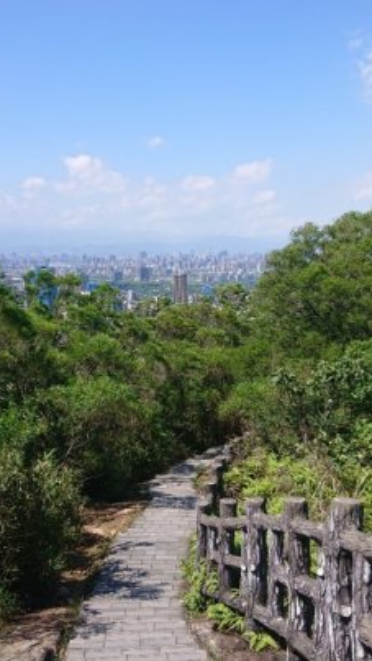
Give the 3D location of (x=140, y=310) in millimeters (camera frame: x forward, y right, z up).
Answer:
(47503, -3078, 1347)

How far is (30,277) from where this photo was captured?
100 feet

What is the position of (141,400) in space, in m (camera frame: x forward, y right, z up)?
(17.95, -1.13, -1.79)

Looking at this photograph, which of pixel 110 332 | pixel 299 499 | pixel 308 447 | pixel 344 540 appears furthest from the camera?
pixel 110 332

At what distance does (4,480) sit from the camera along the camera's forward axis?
7.42m

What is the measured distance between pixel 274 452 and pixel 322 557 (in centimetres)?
1172

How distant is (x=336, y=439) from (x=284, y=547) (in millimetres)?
8754

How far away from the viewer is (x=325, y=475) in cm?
1169

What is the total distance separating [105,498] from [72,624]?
30.1 ft

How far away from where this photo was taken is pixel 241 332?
31.7 m

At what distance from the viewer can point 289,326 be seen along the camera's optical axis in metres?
24.7

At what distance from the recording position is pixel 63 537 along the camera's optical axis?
8.75 m

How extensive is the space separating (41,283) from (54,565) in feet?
72.7

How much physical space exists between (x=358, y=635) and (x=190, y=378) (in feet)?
60.2

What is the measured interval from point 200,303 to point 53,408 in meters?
22.6

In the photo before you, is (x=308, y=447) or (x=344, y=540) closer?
(x=344, y=540)

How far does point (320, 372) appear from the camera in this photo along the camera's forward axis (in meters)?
15.1

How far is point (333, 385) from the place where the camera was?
1513cm

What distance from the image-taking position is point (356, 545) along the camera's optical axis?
3.50 m

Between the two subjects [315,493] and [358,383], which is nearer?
[315,493]

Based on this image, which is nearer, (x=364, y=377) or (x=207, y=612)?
(x=207, y=612)

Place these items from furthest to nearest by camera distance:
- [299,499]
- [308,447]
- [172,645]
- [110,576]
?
[308,447], [110,576], [172,645], [299,499]

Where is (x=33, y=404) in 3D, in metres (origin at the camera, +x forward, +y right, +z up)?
(12.68, -2.75, -1.35)
